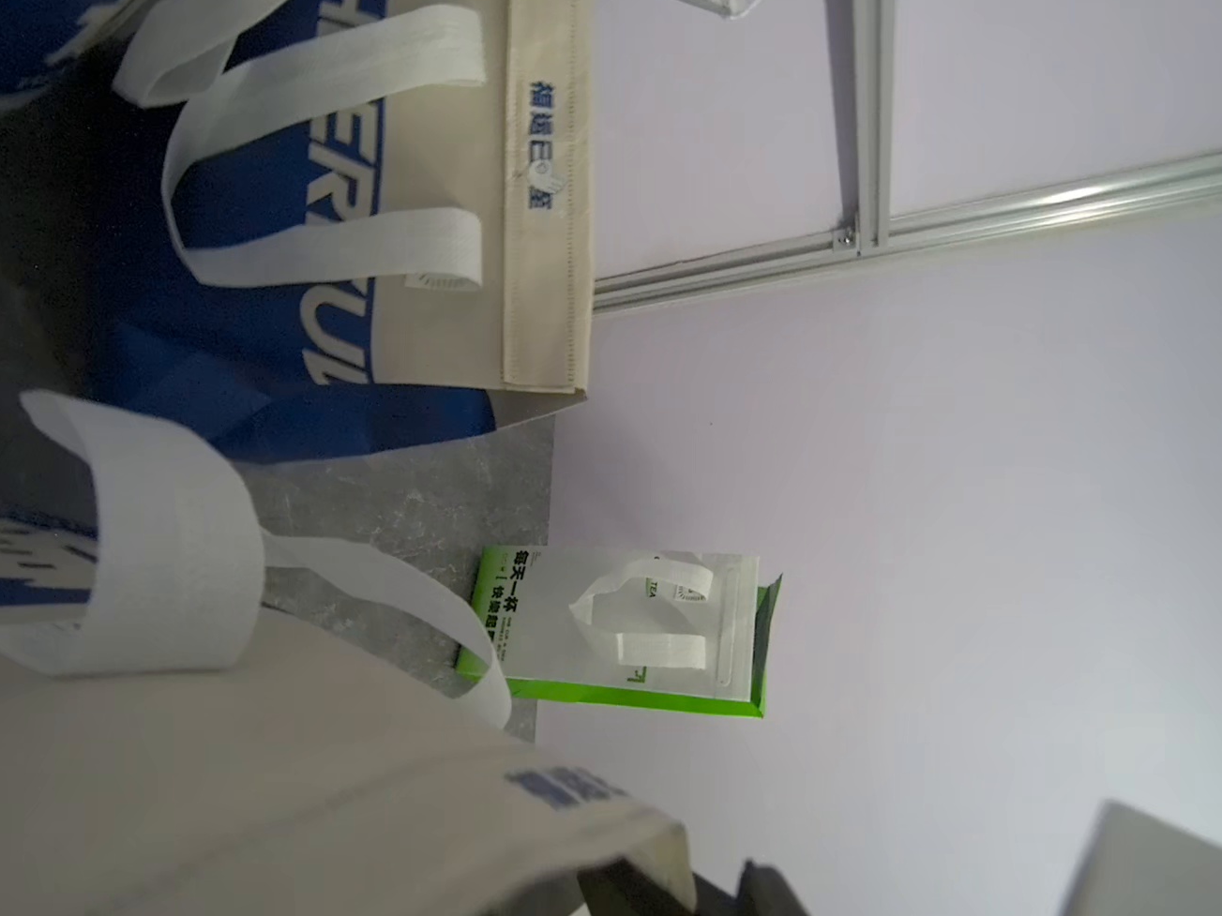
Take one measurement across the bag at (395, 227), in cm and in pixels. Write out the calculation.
Physical size ≈ 21.9 cm
Endpoints: (99, 227), (589, 227)
Apparent size = 589 − 99 = 490 px
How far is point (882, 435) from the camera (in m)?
0.722
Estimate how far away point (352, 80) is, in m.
0.255
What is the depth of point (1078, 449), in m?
0.650
